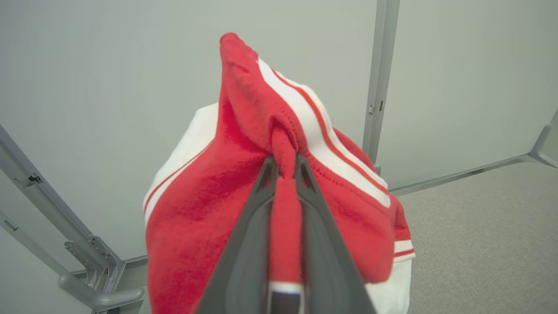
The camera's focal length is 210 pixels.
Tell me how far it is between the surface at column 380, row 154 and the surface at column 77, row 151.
94 centimetres
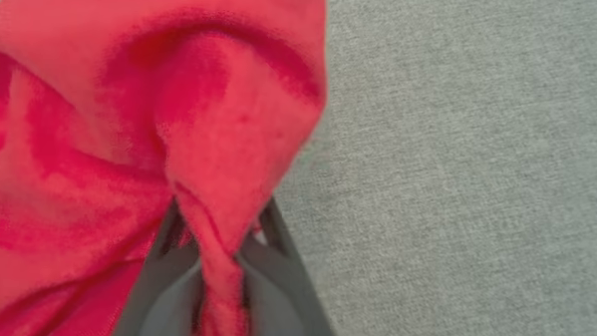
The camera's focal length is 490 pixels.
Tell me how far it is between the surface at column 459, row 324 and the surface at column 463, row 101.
8 centimetres
